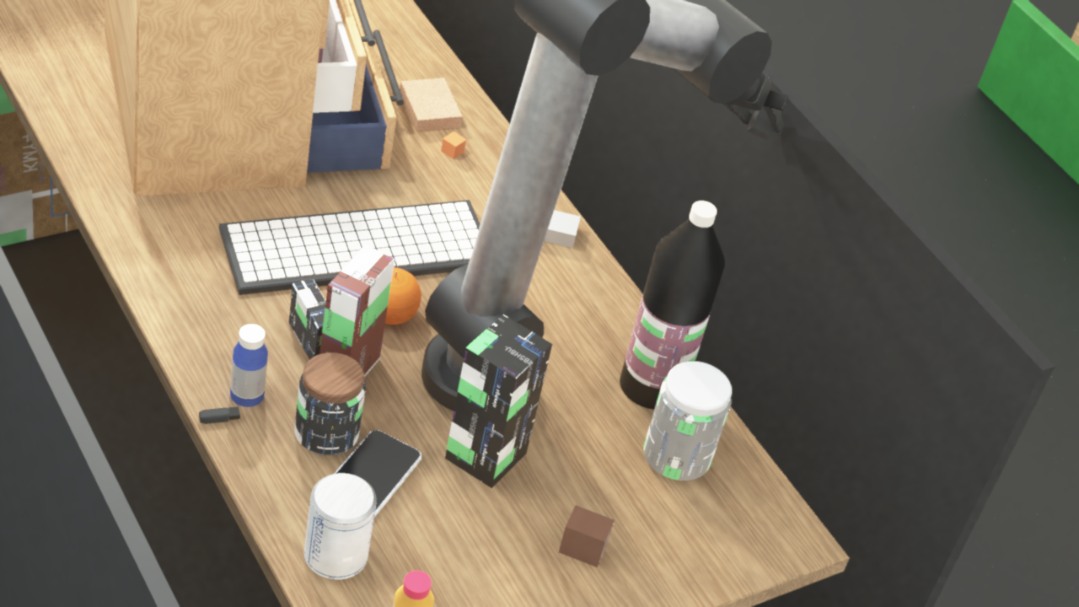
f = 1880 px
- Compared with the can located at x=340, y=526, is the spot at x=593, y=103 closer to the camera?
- nope
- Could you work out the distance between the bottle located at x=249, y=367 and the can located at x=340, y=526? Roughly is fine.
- 1 ft
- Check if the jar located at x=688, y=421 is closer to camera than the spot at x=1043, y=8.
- yep
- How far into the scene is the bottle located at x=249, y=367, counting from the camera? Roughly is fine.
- 8 ft
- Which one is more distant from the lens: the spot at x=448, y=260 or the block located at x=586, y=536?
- the spot at x=448, y=260
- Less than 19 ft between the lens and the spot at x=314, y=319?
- yep
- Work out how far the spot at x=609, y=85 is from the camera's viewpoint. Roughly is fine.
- 10 ft
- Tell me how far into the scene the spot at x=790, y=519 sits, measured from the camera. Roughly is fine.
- 8 ft
